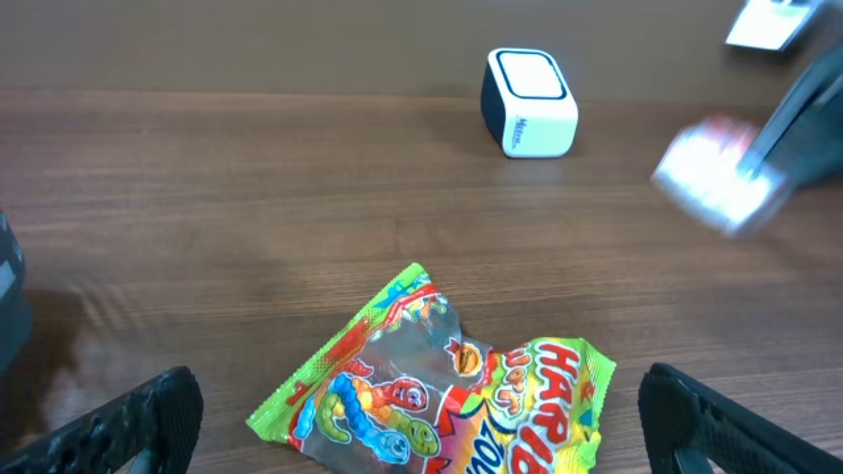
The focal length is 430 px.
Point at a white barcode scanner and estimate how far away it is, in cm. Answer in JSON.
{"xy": [528, 105], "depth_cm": 46.6}
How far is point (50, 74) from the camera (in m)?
0.507
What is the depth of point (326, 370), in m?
0.240
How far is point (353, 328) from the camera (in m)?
0.261
